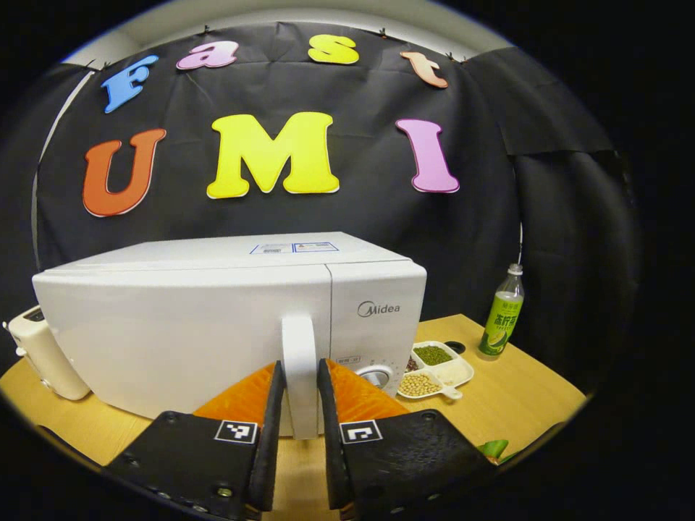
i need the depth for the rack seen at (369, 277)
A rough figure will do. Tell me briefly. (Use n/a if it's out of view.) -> n/a
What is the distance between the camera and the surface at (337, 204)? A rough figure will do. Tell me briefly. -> The camera is 23 inches from the surface at (337, 204).
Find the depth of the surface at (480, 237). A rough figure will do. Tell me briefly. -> Looks like 27 inches.
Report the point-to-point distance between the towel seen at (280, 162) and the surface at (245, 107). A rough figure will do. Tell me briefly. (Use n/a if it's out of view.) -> n/a
